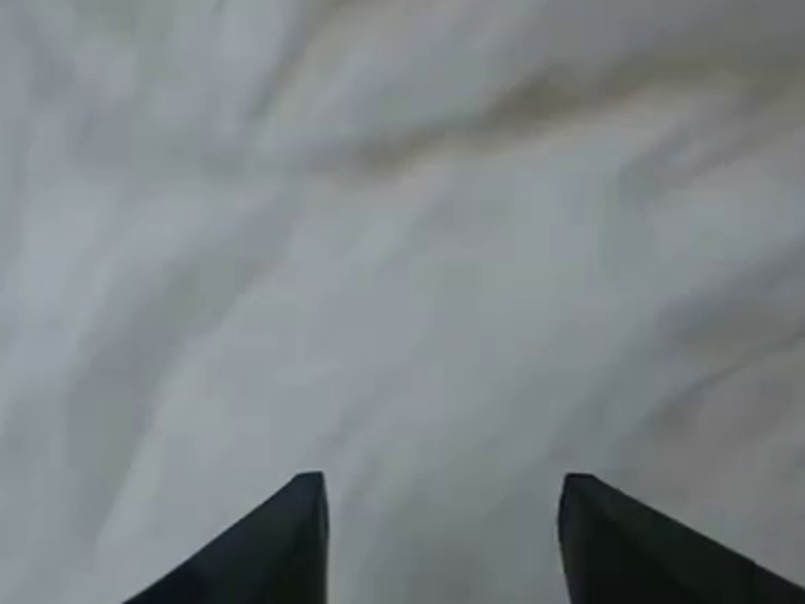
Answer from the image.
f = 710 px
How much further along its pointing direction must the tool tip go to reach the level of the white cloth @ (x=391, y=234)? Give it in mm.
92
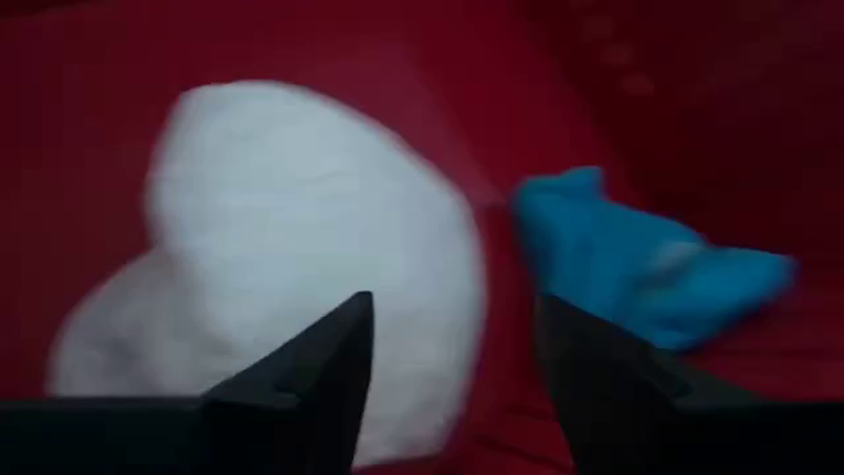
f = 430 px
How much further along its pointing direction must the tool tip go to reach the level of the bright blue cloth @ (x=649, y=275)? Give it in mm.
146
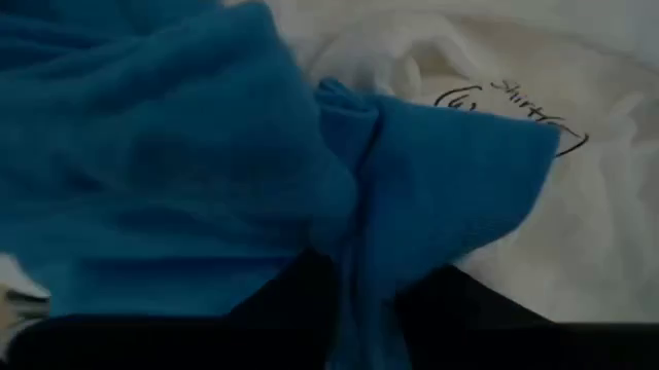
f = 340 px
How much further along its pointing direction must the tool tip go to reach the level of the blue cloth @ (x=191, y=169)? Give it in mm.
14
